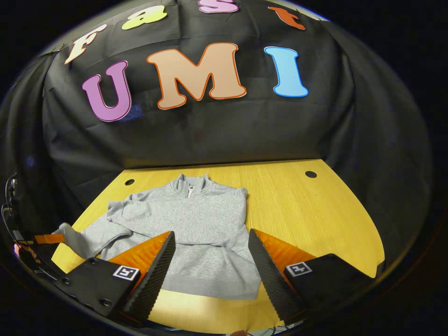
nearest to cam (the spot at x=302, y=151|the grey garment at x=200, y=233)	grey garment at x=200, y=233
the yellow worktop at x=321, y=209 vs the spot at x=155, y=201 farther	spot at x=155, y=201
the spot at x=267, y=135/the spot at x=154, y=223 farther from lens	spot at x=267, y=135
